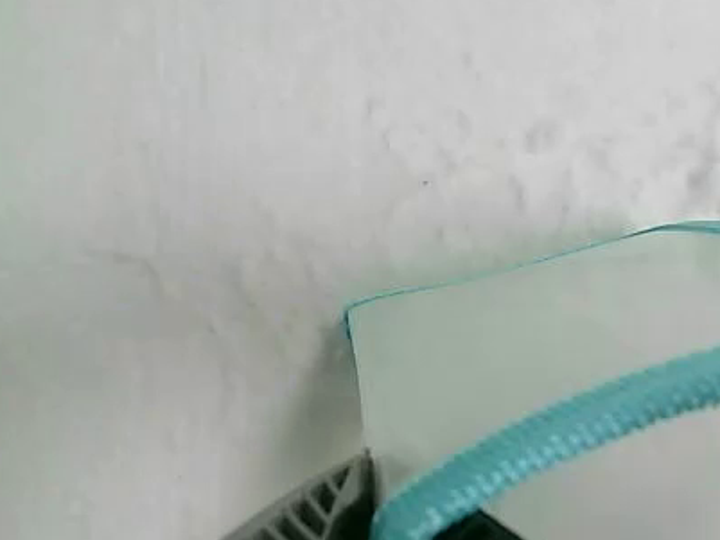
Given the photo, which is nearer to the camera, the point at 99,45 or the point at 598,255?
the point at 598,255

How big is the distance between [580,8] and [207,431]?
21.9 cm

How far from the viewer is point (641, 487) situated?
0.269m

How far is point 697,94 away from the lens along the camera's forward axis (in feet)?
1.008

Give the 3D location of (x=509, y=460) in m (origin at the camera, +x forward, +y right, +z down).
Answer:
(0.120, 0.023, 0.029)

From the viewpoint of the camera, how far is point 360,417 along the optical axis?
29.7 centimetres

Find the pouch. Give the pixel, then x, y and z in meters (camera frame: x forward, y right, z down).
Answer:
(562, 347), at (0.251, 0.064, 0.024)

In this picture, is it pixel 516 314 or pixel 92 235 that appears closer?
pixel 516 314

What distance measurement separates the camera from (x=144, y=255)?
1.062 ft

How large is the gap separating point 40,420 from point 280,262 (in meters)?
0.108

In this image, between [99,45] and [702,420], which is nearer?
[702,420]

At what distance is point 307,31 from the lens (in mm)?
336

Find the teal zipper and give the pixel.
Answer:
[650,391]

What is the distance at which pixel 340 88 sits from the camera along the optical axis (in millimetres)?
328

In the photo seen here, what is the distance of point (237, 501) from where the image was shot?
29.7 centimetres

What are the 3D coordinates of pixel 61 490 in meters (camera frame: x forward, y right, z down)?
(0.306, -0.110, 0.082)

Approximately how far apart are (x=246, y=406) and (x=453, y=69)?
15.4cm

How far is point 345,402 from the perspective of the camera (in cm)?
29.9

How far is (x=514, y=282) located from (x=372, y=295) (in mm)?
60
